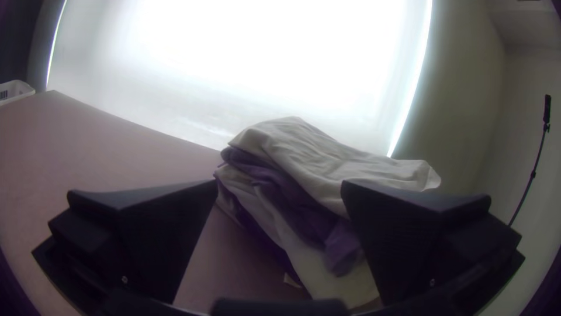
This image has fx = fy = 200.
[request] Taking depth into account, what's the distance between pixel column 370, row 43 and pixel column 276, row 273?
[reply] 76.2 cm
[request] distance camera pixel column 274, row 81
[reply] 66.3 cm
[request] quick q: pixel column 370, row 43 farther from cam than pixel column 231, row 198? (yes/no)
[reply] Yes
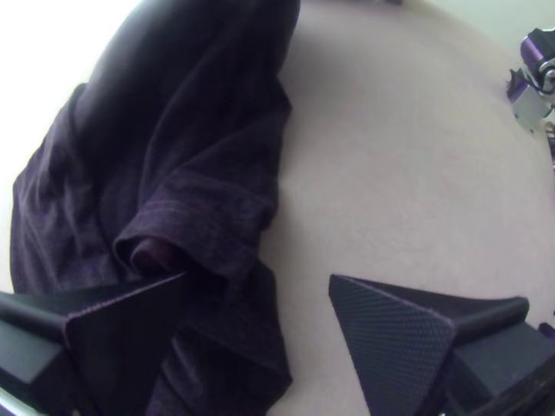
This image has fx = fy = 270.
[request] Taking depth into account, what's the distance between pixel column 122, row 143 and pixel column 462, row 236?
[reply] 28.2 cm
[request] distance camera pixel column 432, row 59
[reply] 28.2 cm
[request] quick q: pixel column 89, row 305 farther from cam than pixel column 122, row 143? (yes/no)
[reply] No
